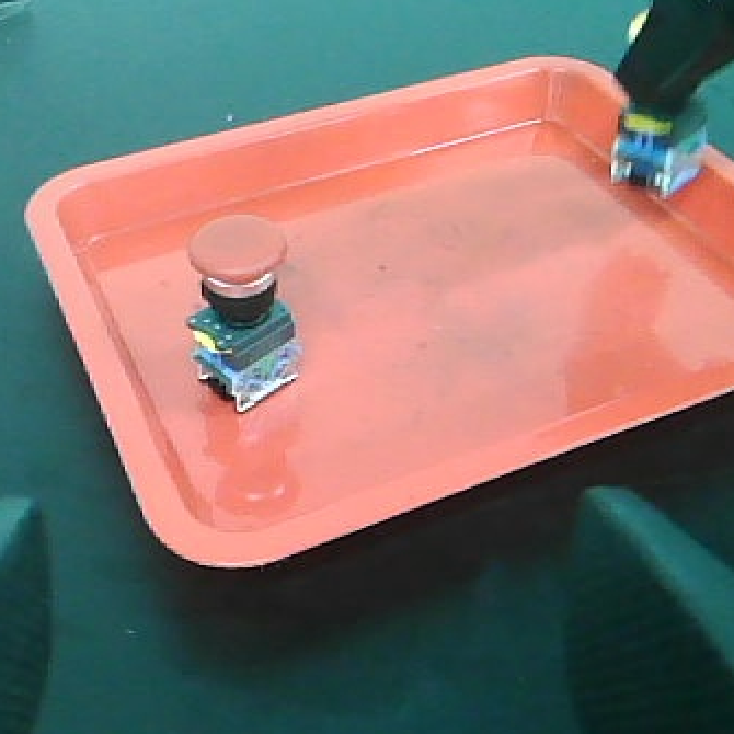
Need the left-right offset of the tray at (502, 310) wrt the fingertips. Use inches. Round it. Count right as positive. 4
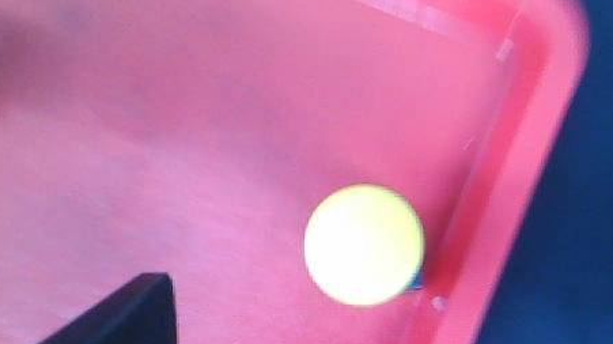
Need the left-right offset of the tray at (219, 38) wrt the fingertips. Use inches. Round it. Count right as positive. -4
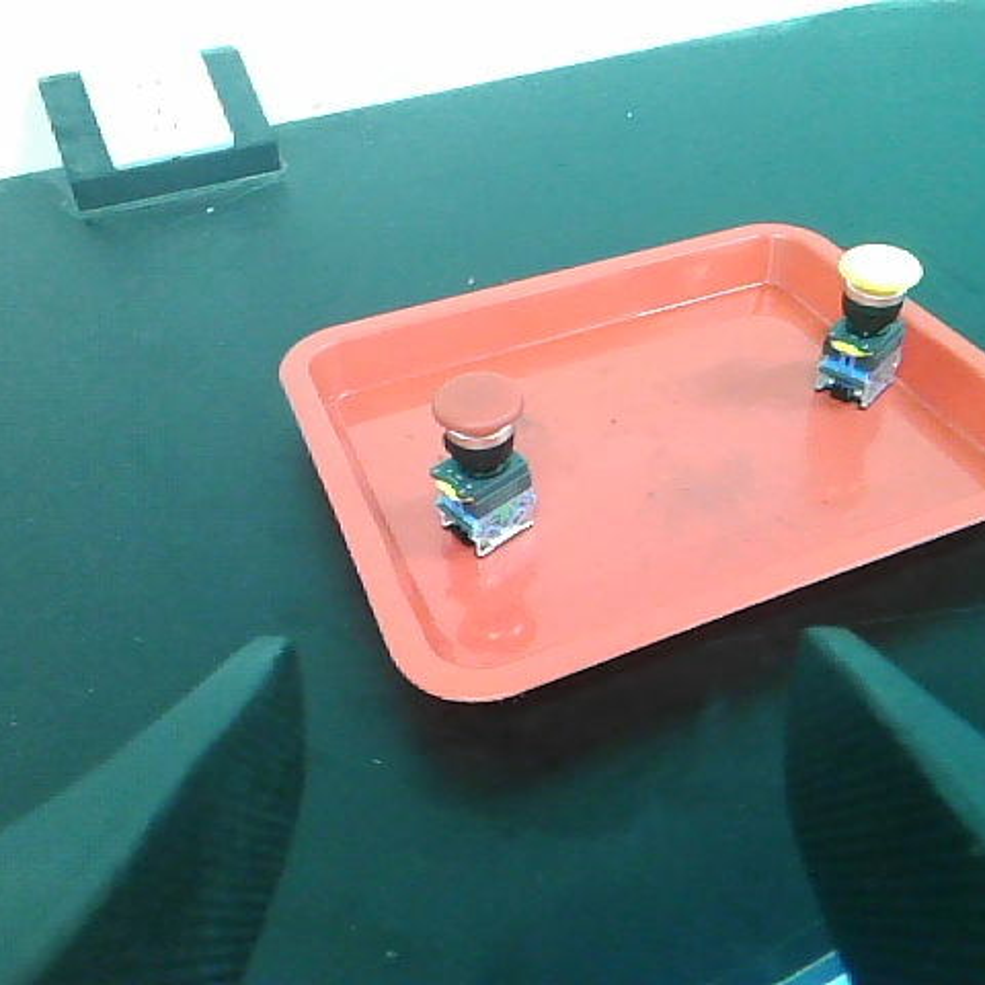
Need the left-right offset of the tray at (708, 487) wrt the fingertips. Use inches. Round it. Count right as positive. 3
